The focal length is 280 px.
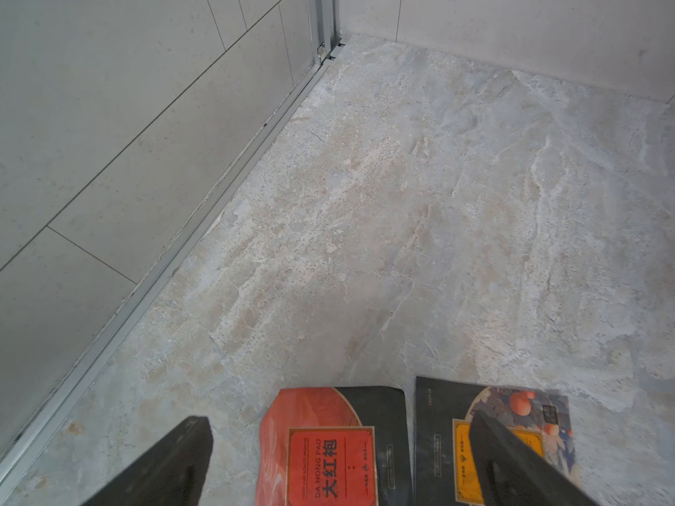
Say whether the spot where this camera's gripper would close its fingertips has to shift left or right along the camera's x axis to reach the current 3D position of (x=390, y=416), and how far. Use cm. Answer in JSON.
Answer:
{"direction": "right", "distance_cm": 2.9}

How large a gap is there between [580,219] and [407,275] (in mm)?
147

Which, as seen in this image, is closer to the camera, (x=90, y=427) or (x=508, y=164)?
(x=90, y=427)

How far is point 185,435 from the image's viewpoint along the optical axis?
0.081 meters

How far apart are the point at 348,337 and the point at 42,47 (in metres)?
0.236

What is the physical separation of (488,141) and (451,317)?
171mm

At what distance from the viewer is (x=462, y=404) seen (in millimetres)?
165

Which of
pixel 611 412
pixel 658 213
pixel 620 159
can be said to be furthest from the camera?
pixel 620 159

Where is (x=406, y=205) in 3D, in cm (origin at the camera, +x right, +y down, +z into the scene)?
(5.8, -3.7, 23.9)

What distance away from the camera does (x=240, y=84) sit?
0.960 feet

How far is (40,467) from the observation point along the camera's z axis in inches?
6.53

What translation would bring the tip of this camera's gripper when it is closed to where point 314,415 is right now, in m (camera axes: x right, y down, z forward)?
(-0.015, 0.036, 0.071)

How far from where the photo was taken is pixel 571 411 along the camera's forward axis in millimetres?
162

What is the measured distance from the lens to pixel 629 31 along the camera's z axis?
279mm

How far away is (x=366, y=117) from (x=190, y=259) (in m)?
0.209

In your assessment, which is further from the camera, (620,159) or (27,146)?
(620,159)

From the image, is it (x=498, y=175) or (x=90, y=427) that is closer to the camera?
(x=90, y=427)

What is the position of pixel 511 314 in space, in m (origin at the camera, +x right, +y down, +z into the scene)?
(0.120, 0.040, 0.190)

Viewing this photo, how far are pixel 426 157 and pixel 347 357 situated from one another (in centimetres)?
18.3

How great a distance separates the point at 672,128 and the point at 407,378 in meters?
0.333

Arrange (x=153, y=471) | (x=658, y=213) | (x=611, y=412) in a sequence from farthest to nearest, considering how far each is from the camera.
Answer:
(x=658, y=213), (x=611, y=412), (x=153, y=471)

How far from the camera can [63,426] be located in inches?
6.94

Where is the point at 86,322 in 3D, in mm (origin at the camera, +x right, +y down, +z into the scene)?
(-202, 53, 229)

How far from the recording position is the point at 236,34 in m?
0.274

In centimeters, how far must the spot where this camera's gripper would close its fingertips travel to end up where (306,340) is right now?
10.1

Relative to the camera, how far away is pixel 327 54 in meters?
0.376

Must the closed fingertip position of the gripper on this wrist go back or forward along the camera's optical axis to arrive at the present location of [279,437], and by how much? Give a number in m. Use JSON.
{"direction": "forward", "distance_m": 0.067}
